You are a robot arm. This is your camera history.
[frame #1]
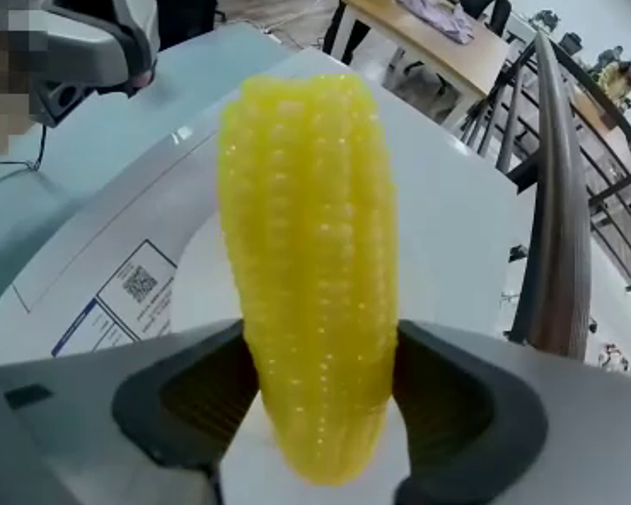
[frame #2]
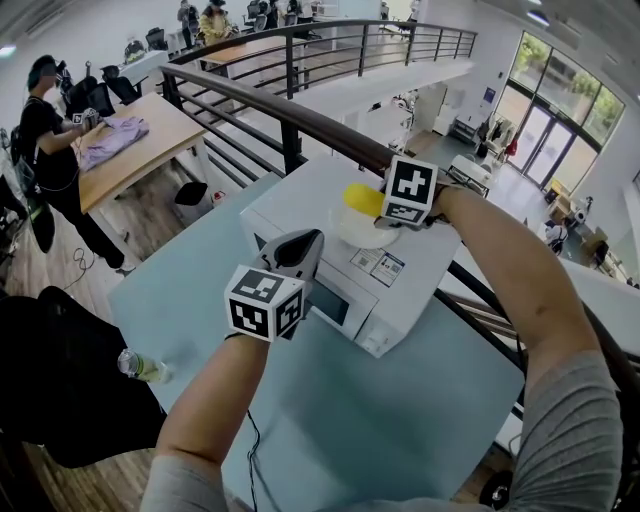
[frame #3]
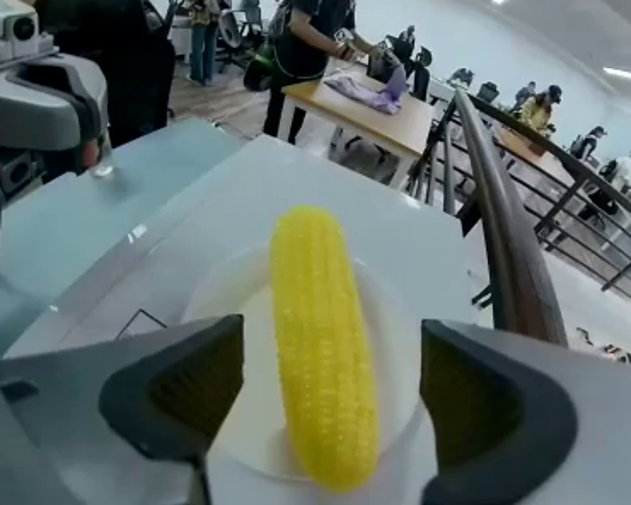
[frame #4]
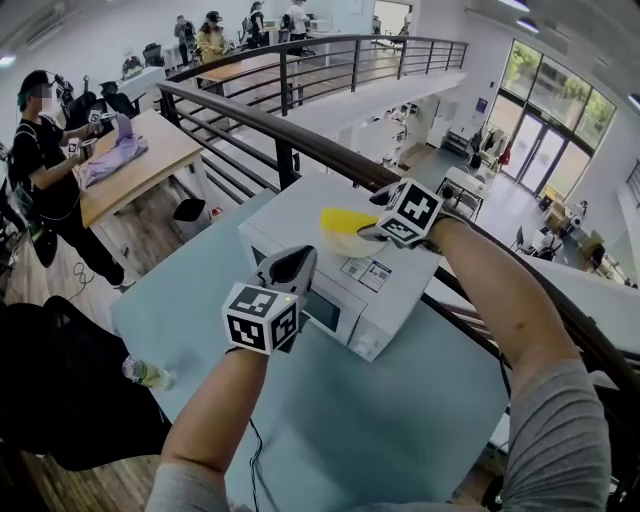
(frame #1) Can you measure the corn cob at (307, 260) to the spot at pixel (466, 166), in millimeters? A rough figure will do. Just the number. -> 256
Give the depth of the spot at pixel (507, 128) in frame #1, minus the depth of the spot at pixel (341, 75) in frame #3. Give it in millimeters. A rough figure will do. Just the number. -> -861
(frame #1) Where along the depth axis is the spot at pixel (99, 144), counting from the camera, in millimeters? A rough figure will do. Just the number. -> 415
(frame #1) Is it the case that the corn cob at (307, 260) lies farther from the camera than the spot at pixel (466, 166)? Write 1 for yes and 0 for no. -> 0
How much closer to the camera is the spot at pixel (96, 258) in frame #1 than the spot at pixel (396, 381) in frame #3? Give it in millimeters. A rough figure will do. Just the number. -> 35
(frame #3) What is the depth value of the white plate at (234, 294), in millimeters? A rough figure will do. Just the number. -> 184
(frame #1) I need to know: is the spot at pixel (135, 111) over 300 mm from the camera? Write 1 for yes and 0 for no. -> 1
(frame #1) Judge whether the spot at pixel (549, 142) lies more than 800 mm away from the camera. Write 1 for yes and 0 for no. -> 0
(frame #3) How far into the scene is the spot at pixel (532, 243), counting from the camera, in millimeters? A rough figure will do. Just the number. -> 333
